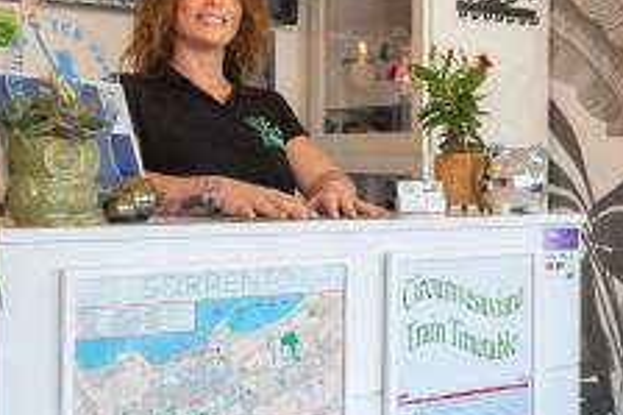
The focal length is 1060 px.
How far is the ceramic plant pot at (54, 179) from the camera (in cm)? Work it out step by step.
Edges: (6, 181), (98, 181)
Real size: about 14.3 cm
Apparent size = 98 - 6 = 92 px
Depth = focal length * real size / apparent size = 1060 * 14.3 / 92 = 164.8 cm
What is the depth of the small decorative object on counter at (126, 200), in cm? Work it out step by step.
Edges: (103, 202), (157, 202)
Real size: about 8.9 cm
Apparent size = 157 - 103 = 54 px
Depth = focal length * real size / apparent size = 1060 * 8.9 / 54 = 174.7 cm
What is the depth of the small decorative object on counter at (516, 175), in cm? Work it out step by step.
Edges: (517, 146), (517, 214)
Real size: about 14.3 cm
Apparent size = 214 - 146 = 68 px
Depth = focal length * real size / apparent size = 1060 * 14.3 / 68 = 222.9 cm
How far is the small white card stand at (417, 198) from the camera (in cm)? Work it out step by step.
Edges: (395, 196), (443, 197)
Real size: about 9.7 cm
Apparent size = sqrt((443 - 395)^2 + (197 - 196)^2) = 48 px
Depth = focal length * real size / apparent size = 1060 * 9.7 / 48 = 214.2 cm
